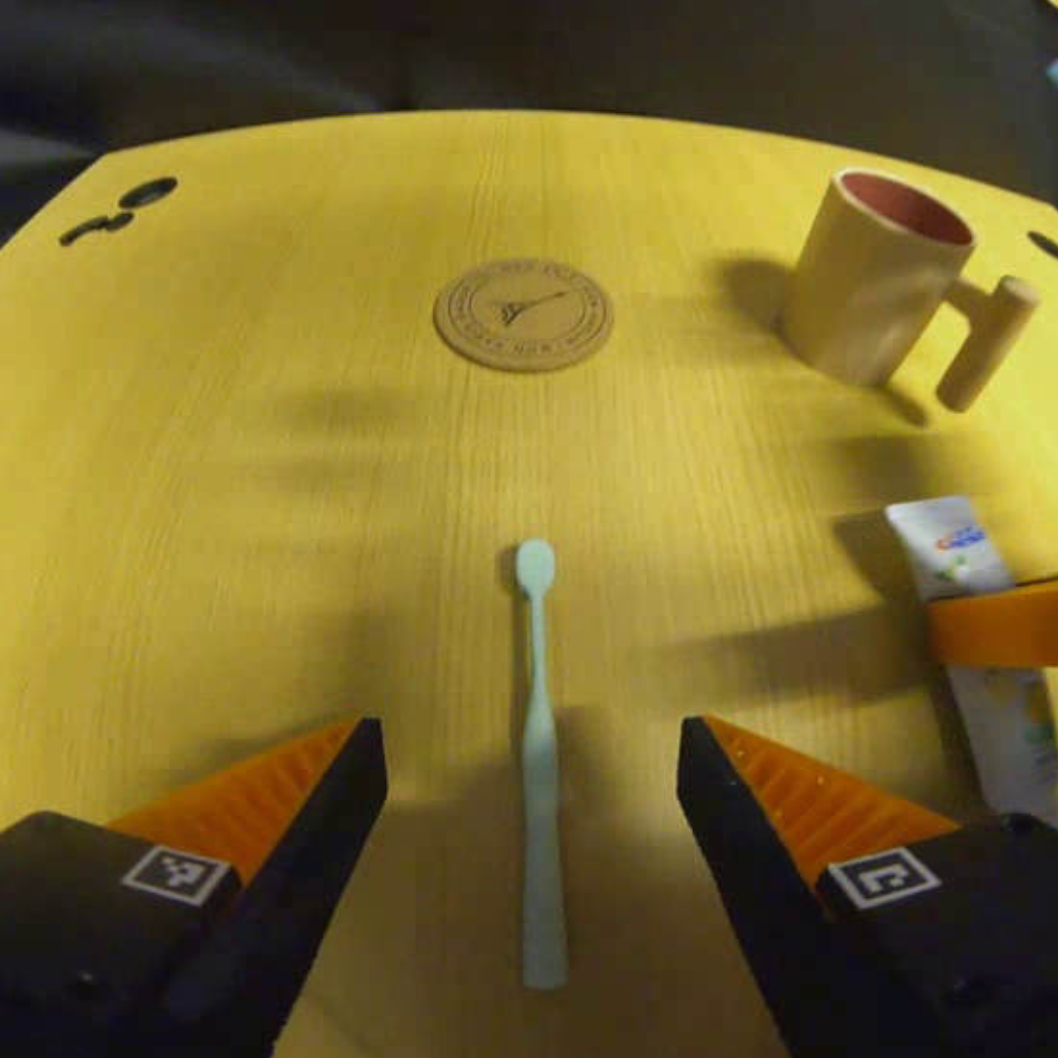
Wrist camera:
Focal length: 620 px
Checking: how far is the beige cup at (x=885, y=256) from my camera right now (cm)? It's about 22.5 centimeters away.
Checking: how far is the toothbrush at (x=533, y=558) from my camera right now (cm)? It's about 22.0 centimeters away.
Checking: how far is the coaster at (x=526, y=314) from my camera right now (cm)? It's about 31.0 centimeters away.
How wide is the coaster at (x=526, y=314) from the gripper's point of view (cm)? I'd put it at 9.2 centimeters.
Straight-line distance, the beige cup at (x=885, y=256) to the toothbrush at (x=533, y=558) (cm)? I'd say 20.9 centimeters.
